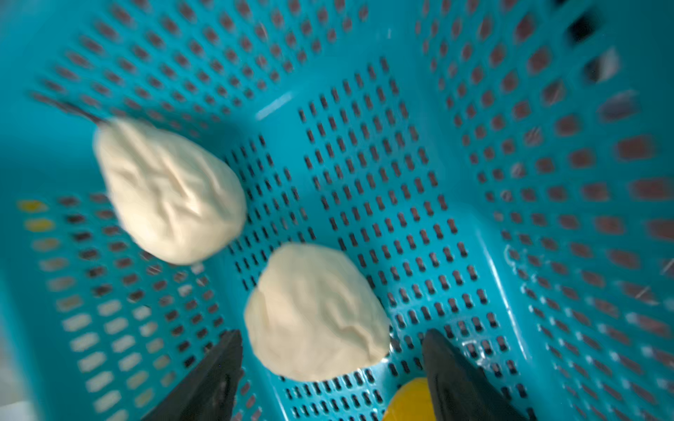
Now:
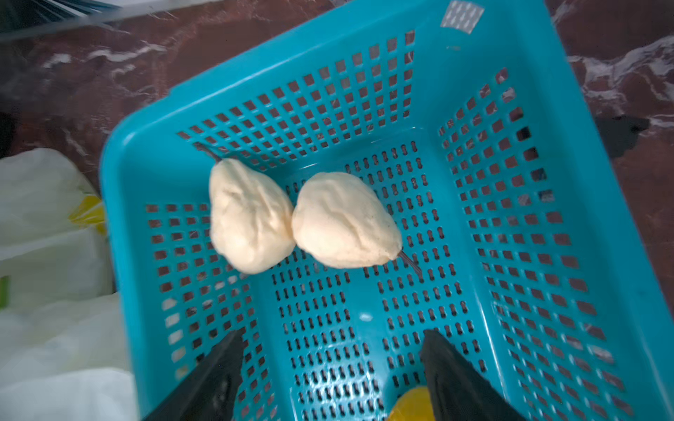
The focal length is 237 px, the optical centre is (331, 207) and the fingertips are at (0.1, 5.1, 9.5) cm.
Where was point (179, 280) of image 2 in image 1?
[91, 291]
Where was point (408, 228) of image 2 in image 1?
[388, 179]
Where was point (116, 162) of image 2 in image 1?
out of view
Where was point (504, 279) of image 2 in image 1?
[526, 231]
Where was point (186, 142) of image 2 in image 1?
[48, 104]
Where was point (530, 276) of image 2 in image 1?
[565, 223]
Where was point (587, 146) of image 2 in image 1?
out of view
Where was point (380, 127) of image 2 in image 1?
[332, 42]
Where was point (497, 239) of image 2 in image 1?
[511, 173]
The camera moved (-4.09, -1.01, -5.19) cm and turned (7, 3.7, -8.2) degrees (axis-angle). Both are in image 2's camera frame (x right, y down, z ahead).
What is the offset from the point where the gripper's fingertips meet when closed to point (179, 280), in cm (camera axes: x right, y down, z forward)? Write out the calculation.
Match in image 1: (91, 291)
Lens distortion: small
Without the rotation = (91, 291) rotated by (-7, -3.7, 8.2) degrees = (32, 291)
Parallax in x = 32 - 179 = -147 px
Pixels from centre = 32 - 331 = -299 px
Depth = (focal length × move right - pixels from centre × move ahead) / parallax = (237 × (-4.09) - (-299) × (-5.19)) / (-147) = (-969.33 - 1551.81) / (-147) = -2521.14 / (-147) = 17.2 cm
Right of the camera ≈ -11.1 cm
Down from the camera ≈ 5.0 cm
Offset = (right, down, depth) - fingertips = (-11.1, 5.0, 17.2) - (0.1, 5.1, 9.5) = (-11.2, -0.1, 7.7) cm
If I closed now, would that point be between the fingertips? no
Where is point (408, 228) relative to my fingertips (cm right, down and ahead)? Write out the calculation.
Match in image 1: (388, 179)
Lens distortion: small
Without the rotation = (388, 179) rotated by (-7, -3.7, 8.2) degrees = (373, 215)
Parallax in x = 373 - 408 = -35 px
Pixels from centre = 373 - 331 = 42 px
Depth = (focal length × move right - pixels from centre × move ahead) / parallax = (237 × (-4.09) - 42 × (-5.19)) / (-35) = (-969.33 - (-217.98)) / (-35) = -751.35 / (-35) = 21.5 cm
Right of the camera = (x - centre x) × depth / focal length = (408 - 331) × 21.5 / 237 = 7.0 cm
Down from the camera = (y - centre y) × depth / focal length = (228 - 207) × 21.5 / 237 = 1.9 cm
Offset = (right, down, depth) - fingertips = (7.0, 1.9, 21.5) - (0.1, 5.1, 9.5) = (6.9, -3.2, 12.0) cm
If I closed now, would that point be between the fingertips? no
